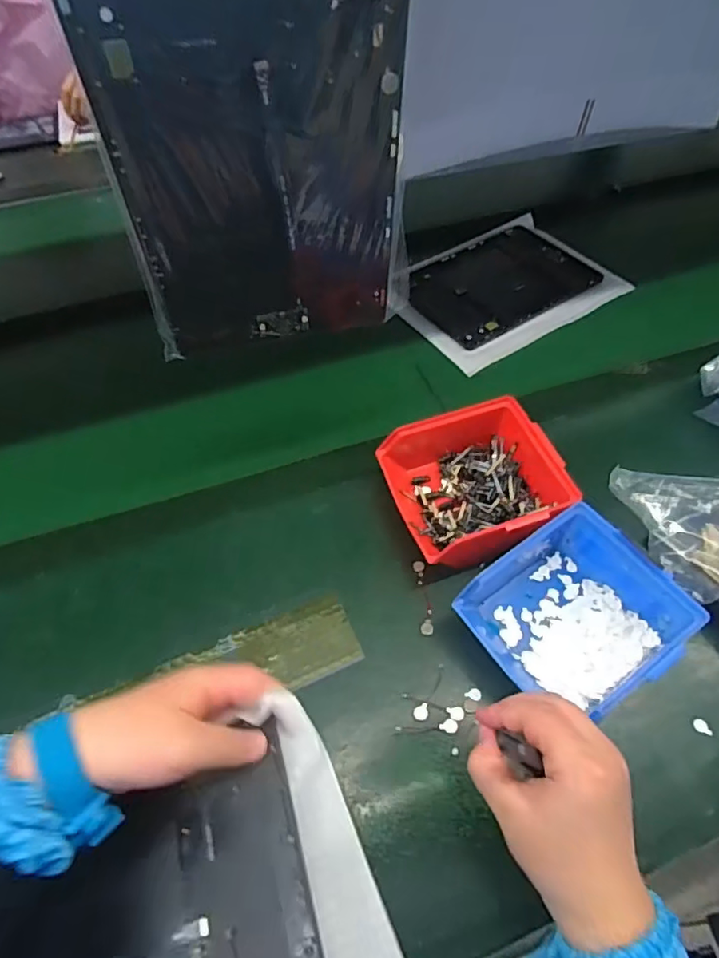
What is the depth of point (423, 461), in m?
0.461
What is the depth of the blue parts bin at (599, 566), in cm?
42.9
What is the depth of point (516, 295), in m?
0.713
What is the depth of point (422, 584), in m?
0.463
